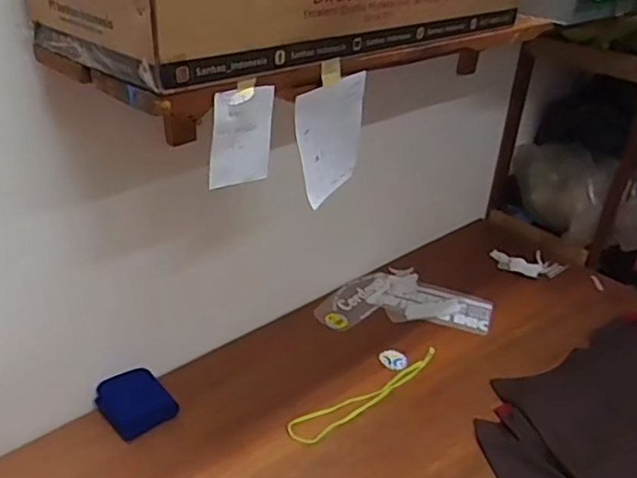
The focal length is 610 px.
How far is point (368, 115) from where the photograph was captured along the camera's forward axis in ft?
4.811

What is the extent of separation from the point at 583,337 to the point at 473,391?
0.292 meters

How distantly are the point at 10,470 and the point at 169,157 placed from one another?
0.623 metres

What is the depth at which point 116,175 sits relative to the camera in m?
1.186

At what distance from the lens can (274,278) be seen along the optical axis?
1329 millimetres

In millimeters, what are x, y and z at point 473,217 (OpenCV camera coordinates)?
(425, -59, 1683)

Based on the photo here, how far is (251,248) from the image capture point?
1.300 m

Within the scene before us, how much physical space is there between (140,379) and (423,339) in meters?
0.596

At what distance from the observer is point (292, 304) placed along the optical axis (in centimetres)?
135.3

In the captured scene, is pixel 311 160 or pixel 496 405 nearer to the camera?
pixel 311 160

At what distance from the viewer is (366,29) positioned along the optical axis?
2.317 ft

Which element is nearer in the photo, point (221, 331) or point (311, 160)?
point (311, 160)

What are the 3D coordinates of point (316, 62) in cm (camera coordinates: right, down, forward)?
(-0.3, -19.6, 67.4)

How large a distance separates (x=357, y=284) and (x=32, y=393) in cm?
74.1

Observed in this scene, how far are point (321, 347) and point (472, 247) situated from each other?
0.569 meters

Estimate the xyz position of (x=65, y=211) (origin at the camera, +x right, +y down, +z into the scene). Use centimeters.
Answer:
(-44.3, -4.7, 103.9)

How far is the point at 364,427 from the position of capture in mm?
1093

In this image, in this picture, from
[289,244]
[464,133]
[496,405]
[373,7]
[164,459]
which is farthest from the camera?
[464,133]

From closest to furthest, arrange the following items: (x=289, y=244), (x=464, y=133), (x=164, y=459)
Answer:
(x=164, y=459), (x=289, y=244), (x=464, y=133)

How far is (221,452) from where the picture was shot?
3.322ft

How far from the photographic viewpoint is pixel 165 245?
1178 millimetres

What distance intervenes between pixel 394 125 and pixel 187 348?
72.5 centimetres

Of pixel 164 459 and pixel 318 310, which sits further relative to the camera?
pixel 318 310
